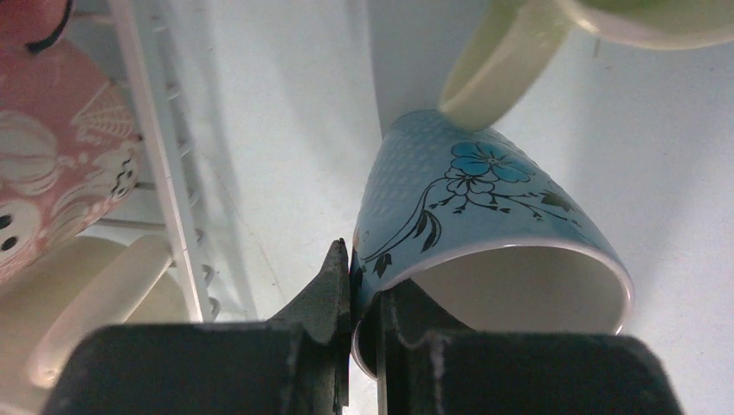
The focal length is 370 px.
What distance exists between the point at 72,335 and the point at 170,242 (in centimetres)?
5.1

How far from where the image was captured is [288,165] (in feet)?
0.690

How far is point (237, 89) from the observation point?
190 mm

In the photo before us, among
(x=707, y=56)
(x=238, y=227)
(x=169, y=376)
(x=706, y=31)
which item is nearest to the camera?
(x=169, y=376)

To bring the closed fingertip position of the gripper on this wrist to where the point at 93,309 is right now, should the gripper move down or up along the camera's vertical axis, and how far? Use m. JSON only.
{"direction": "down", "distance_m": 0.018}

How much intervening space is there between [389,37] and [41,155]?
14.1 centimetres

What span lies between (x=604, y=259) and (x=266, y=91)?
0.540 ft

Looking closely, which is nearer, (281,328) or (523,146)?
(281,328)

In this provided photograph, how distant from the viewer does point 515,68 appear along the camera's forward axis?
0.334 feet

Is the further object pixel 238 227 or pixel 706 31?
pixel 238 227

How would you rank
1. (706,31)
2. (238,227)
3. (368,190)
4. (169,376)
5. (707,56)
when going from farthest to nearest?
(238,227), (707,56), (368,190), (706,31), (169,376)

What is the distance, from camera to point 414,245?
0.096m

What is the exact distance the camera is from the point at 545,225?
93mm

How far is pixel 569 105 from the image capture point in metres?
0.181

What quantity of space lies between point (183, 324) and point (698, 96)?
230mm

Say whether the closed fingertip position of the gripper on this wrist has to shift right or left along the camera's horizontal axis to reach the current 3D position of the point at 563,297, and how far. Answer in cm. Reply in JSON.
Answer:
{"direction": "right", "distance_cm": 7.0}

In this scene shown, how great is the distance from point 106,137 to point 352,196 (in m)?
0.120

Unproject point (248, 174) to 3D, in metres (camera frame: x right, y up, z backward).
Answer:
(-0.070, 0.019, -0.215)

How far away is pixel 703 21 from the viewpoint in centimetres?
9.0

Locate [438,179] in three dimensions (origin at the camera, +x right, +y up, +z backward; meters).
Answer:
(0.021, 0.009, -0.113)

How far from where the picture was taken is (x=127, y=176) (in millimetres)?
160

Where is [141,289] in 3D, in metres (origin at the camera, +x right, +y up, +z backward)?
(-0.086, -0.031, -0.139)

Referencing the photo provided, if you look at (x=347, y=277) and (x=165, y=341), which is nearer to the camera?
(x=165, y=341)

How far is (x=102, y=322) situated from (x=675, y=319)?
1.048ft

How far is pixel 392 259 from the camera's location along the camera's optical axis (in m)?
0.097

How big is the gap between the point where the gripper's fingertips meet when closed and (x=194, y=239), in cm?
7.9

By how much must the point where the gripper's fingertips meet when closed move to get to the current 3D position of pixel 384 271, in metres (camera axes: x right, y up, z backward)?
(0.005, 0.000, 0.053)
